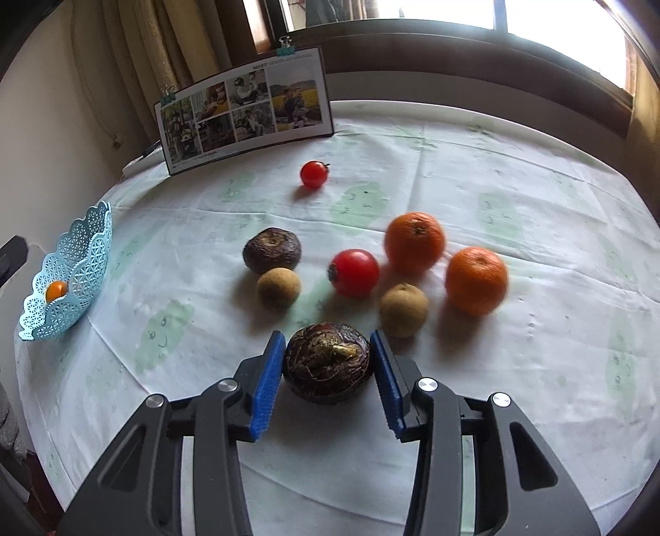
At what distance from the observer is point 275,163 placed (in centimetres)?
29.4

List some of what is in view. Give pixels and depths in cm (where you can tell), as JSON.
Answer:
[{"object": "red tomato", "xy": [354, 273], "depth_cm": 13.9}, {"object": "small tomato", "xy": [314, 174], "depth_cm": 22.7}, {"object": "dark brown wrinkled fruit", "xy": [326, 363], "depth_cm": 9.7}, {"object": "basket", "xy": [83, 239]}]

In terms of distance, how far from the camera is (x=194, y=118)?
31.0 centimetres

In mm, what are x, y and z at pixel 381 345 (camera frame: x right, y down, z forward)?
(22, 31, 101)

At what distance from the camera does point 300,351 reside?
0.10 meters

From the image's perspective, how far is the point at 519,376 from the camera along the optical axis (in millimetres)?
99

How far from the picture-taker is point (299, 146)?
31.8cm

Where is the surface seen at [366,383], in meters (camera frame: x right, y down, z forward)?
(0.019, 0.056, 0.118)

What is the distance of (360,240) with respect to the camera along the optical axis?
0.597 feet

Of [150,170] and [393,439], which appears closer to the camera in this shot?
[393,439]

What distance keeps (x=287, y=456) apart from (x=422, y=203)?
204mm

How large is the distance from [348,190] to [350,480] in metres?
0.22

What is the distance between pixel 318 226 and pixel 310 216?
17 millimetres

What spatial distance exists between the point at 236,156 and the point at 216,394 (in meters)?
0.37

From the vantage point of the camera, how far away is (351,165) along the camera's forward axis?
25.7 cm

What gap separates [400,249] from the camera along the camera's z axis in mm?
143

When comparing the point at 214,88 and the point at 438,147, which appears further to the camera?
the point at 214,88

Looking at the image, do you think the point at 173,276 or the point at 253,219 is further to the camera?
the point at 253,219
